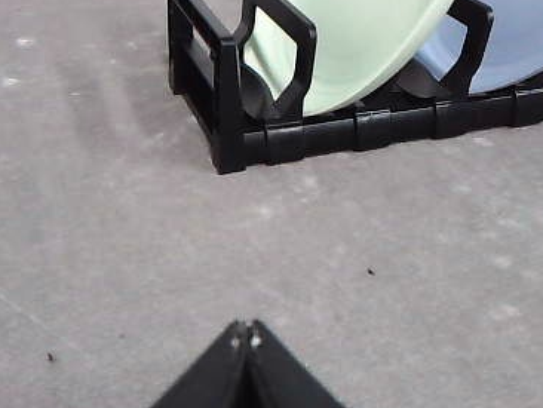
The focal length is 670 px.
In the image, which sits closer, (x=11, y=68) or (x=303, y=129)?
(x=303, y=129)

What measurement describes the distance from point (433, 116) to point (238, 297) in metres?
0.192

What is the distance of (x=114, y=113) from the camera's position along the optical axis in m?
0.429

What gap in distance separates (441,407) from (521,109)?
24.6 centimetres

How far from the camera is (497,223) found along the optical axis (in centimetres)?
35.5

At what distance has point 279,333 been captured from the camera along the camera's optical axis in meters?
0.282

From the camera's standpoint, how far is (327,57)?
411 mm

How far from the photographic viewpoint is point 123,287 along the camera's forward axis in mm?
298

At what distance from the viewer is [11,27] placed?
1.755ft

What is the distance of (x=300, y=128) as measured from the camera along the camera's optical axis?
39.0 cm

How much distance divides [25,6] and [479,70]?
381 mm

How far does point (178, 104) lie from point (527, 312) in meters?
0.252

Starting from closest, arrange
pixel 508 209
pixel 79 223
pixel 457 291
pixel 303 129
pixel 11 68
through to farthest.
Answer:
pixel 457 291 → pixel 79 223 → pixel 508 209 → pixel 303 129 → pixel 11 68

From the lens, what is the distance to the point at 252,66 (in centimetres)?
44.7

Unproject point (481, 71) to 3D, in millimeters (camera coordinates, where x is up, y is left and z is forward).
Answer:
(82, -130, 424)

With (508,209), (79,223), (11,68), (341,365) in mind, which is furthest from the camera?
(11,68)

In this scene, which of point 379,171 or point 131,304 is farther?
point 379,171

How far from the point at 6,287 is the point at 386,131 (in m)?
0.233

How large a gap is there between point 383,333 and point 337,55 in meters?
0.186

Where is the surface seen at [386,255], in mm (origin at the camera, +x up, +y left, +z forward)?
(-25, -55, 328)

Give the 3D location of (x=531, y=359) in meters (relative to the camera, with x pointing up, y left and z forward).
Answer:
(-0.064, -0.106, 0.280)

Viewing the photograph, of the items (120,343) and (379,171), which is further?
(379,171)

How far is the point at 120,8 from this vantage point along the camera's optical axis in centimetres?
58.3
